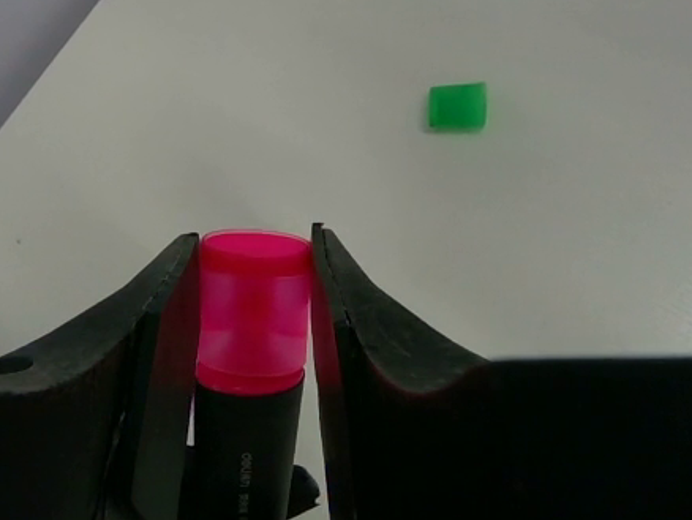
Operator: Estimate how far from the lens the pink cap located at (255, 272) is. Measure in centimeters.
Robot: About 13.7 cm.
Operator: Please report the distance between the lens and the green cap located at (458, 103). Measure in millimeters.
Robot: About 347 mm.
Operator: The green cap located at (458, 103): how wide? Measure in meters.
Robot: About 0.031 m.
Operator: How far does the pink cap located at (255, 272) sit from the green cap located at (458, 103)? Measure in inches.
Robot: About 9.6 in.
